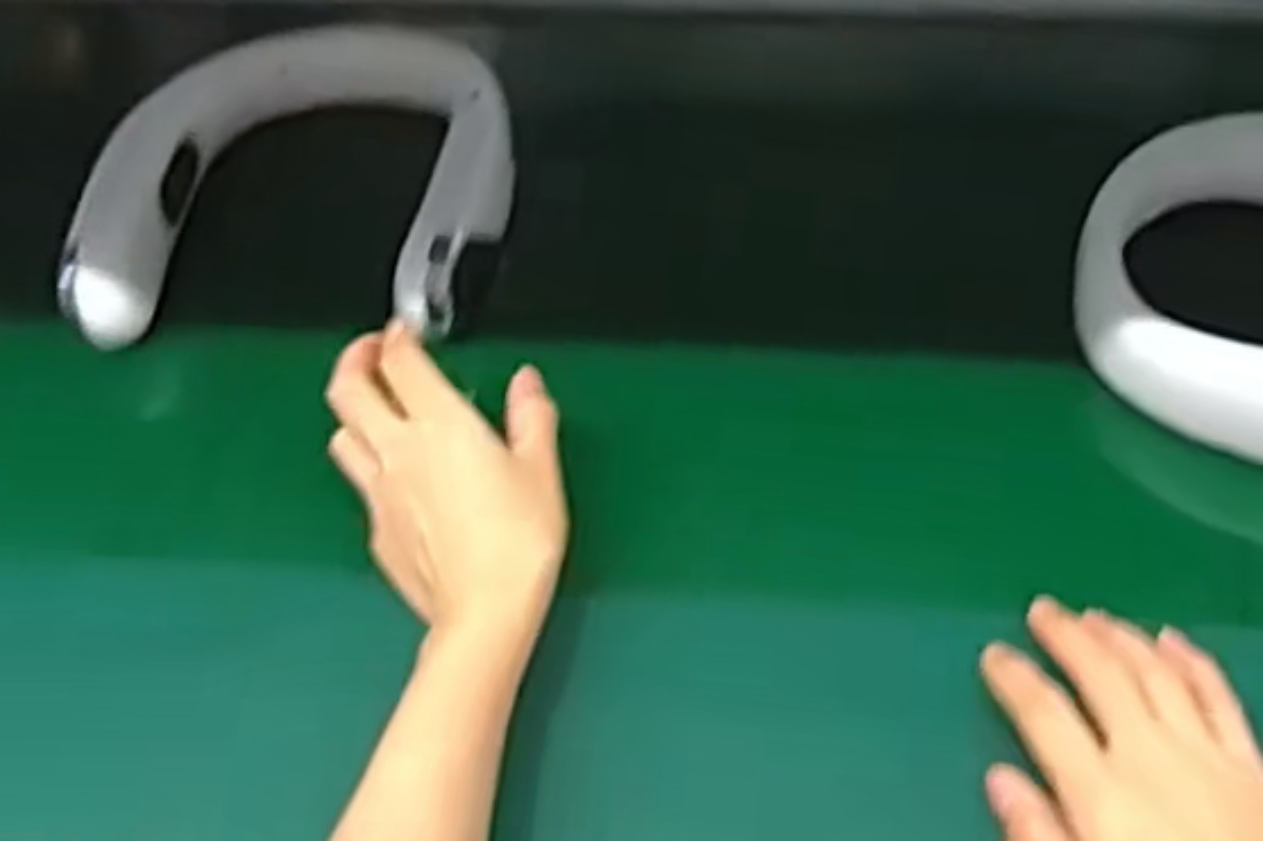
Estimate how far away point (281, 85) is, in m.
0.647
